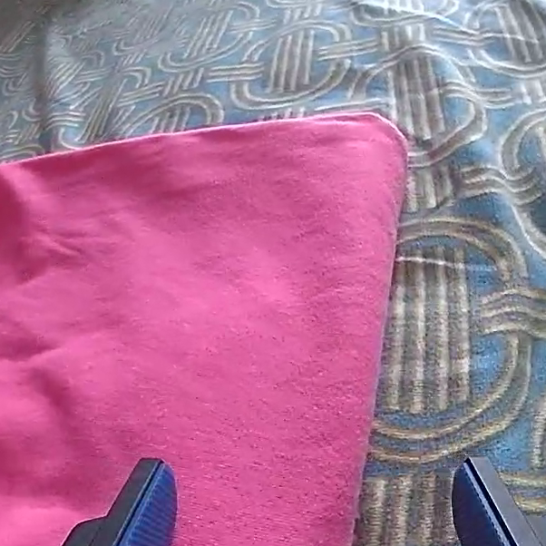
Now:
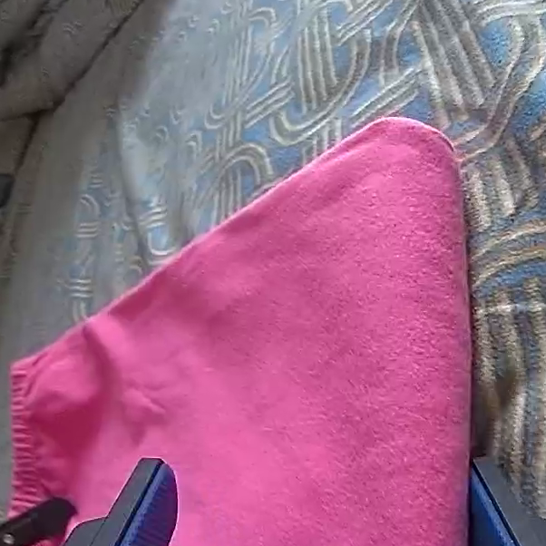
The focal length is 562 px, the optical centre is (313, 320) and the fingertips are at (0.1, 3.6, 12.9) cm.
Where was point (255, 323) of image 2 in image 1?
[219, 204]
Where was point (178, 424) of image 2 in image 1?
[96, 265]
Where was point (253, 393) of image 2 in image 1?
[202, 250]
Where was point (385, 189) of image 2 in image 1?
[369, 152]
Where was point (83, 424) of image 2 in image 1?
out of view
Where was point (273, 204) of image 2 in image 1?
[260, 130]
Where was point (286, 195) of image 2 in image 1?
[275, 128]
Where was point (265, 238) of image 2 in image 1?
[246, 150]
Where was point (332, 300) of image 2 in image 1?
[309, 202]
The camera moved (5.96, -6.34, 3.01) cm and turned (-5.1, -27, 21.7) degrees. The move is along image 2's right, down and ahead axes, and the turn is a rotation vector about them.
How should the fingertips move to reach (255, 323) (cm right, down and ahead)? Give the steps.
Same point in image 1: (219, 204)
Lens distortion: small
With the camera's turn undone = (219, 204) rotated by (5.1, 27, -21.7) degrees = (436, 142)
Disparity in x = 436 - 255 = 181 px
Pixels from centre = 436 - 313 = 123 px
Depth = (focal length * move right - pixels from centre * move ahead) / disparity = (562 * 5.96 - 123 * 3.01) / 181 = (3349.52 - 370.23) / 181 = 2979.29 / 181 = 16.5 cm
Right of the camera = (x - centre x) * depth / focal length = (255 - 313) * 16.5 / 562 = -1.7 cm
Down from the camera = (y - centre y) * depth / focal length = (323 - 320) * 16.5 / 562 = 0.1 cm
From the fingertips = (right, down, depth) - fingertips = (-1.7, 0.1, 16.5) - (0.1, 3.6, 12.9) = (-1.8, -3.5, 3.6) cm
If I closed now, would that point be between the fingertips? no
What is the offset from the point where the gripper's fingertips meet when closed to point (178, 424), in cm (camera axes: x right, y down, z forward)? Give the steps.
Same point in image 1: (96, 265)
Lens distortion: noticeable, but triangulation still works here
With the camera's turn undone = (96, 265) rotated by (5.1, 27, -21.7) degrees = (351, 251)
Disparity in x = 351 - 178 = 173 px
Pixels from centre = 351 - 313 = 38 px
Depth = (focal length * move right - pixels from centre * move ahead) / disparity = (562 * 5.96 - 38 * 3.01) / 173 = (3349.52 - 114.38) / 173 = 3235.14 / 173 = 18.7 cm
Right of the camera ≈ -4.7 cm
Down from the camera ≈ 3.6 cm
From the fingertips = (right, down, depth) - fingertips = (-4.7, 3.6, 18.7) - (0.1, 3.6, 12.9) = (-4.8, 0.0, 5.8) cm
If I closed now, would that point be between the fingertips? no
